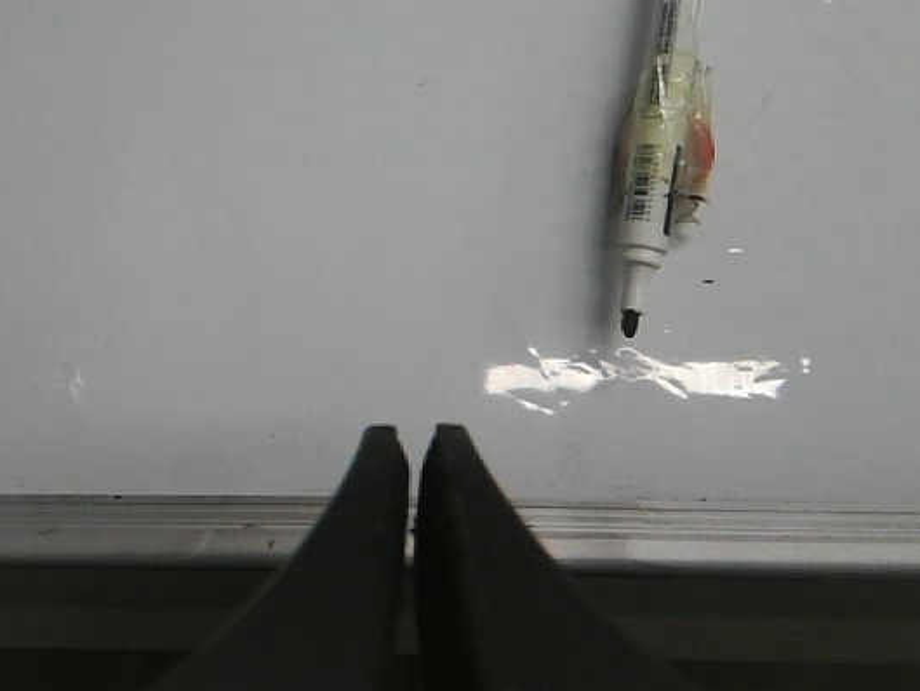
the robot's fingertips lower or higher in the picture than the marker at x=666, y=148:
lower
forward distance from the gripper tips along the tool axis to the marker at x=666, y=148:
14.3 cm
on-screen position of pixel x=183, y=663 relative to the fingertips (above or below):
below
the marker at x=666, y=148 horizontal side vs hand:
right
